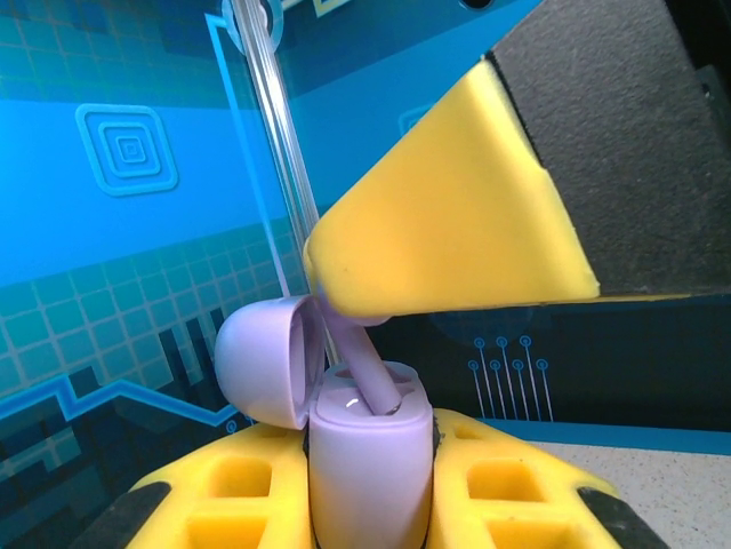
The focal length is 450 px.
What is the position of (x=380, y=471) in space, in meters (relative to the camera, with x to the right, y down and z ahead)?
(0.002, 0.030, 0.067)

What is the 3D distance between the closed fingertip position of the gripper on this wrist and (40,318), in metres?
0.515

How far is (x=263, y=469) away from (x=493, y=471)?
0.037 metres

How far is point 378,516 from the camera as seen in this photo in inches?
2.55

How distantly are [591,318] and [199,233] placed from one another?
1.884 feet

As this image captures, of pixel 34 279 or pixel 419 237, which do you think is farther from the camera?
pixel 34 279

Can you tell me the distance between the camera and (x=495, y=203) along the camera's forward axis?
0.057 meters

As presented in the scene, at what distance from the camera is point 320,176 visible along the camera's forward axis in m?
0.791

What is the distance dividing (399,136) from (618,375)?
1.563ft

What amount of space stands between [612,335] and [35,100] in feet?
2.548

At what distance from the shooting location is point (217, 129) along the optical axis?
699 mm

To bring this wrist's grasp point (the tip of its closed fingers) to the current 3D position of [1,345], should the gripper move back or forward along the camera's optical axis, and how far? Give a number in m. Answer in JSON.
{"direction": "forward", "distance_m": 0.348}

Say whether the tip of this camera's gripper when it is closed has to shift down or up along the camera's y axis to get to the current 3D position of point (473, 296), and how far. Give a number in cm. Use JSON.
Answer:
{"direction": "up", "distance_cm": 3.1}

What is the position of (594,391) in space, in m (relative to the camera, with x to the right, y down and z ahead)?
(0.335, 0.172, 0.646)

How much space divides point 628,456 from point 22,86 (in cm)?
84.1

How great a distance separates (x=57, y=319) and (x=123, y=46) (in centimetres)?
36.7

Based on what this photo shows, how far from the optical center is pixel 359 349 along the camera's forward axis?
7.3 cm

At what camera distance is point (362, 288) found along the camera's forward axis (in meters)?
0.068

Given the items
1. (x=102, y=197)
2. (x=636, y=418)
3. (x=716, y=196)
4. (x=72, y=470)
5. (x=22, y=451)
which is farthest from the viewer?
(x=636, y=418)

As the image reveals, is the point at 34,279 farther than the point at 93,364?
No

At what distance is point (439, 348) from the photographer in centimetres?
76.4

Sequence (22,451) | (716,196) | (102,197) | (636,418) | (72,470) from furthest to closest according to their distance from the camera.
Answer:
(636,418)
(102,197)
(72,470)
(22,451)
(716,196)

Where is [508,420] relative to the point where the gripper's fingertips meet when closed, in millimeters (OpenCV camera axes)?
(233, 205, 630)

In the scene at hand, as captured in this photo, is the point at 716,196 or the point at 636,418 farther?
the point at 636,418

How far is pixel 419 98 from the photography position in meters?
0.664

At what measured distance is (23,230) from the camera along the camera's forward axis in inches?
18.44

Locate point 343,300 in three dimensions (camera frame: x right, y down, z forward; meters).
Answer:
(-0.003, 0.004, 0.069)
